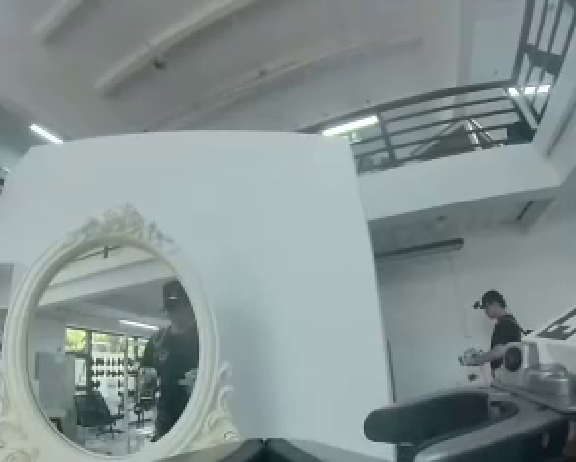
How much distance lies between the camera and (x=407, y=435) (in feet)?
0.593

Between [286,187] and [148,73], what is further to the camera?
[148,73]

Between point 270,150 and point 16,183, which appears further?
point 16,183

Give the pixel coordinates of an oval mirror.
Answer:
(107, 352)

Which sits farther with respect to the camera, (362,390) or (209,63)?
(209,63)

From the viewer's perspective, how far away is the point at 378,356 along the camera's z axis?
88.7cm

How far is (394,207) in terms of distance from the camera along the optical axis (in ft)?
9.680

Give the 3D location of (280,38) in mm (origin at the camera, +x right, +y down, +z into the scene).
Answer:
(-73, -3272, 4830)

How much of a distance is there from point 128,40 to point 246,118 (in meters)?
2.427

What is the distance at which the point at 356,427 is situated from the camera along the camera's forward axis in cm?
79.9

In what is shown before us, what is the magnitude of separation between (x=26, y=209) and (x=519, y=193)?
15.506 feet

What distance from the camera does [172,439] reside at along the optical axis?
57.5 centimetres

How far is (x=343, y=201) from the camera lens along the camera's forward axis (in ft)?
3.790

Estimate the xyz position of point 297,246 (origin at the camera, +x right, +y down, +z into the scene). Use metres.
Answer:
(0.038, 0.058, 1.126)

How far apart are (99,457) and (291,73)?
573.2 cm

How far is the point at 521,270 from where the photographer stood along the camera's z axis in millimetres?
3293

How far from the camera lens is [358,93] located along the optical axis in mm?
5063

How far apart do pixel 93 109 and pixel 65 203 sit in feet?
13.592
